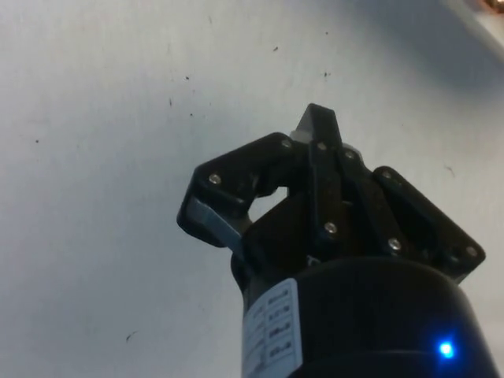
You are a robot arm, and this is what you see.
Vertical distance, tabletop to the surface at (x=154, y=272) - 0.0 centimetres
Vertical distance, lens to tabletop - 38.7 centimetres
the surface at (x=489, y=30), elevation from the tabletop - 13.4 centimetres
